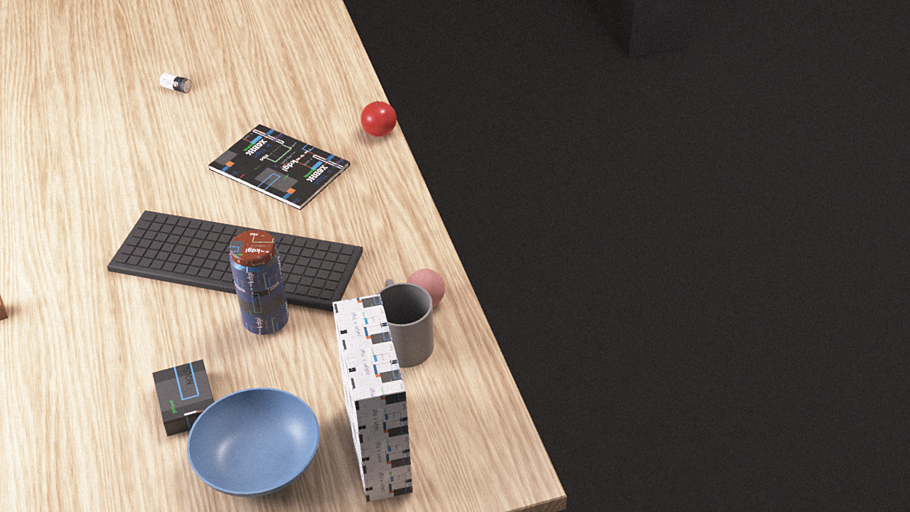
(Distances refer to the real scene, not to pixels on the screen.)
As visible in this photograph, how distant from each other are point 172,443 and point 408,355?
329 mm

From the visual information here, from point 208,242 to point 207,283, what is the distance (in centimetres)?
8.5

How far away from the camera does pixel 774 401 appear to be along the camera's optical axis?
2383 mm

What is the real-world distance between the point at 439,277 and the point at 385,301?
0.093 metres

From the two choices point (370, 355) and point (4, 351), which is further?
point (4, 351)

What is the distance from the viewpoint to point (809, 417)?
2.353 meters

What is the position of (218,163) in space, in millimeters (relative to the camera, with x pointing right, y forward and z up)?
(-388, 1903, 152)

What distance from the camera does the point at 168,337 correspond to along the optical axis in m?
1.639

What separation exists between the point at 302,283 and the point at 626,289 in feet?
3.661

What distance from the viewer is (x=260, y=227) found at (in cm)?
180.3

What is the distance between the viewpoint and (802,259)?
2682 millimetres

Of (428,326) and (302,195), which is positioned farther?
(302,195)

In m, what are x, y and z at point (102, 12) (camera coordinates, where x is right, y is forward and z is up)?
(-0.686, 2.259, 0.474)

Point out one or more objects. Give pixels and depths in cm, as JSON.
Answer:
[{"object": "jar", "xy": [259, 281], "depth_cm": 156.0}, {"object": "mug", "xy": [406, 311], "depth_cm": 162.6}]

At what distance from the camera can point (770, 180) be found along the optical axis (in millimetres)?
2888

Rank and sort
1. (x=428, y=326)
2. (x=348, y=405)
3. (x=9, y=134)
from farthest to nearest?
(x=9, y=134), (x=428, y=326), (x=348, y=405)

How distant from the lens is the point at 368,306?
1.402 m

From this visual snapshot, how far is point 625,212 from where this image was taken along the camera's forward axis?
9.214 feet
